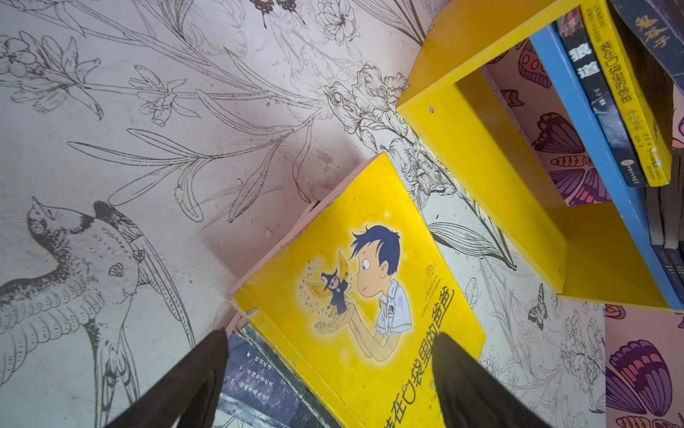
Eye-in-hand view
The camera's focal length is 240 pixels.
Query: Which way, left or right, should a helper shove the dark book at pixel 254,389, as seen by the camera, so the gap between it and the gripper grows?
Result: Left.
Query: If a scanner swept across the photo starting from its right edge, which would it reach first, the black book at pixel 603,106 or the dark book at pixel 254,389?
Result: The black book.
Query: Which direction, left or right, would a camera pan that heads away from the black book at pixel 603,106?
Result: Left.
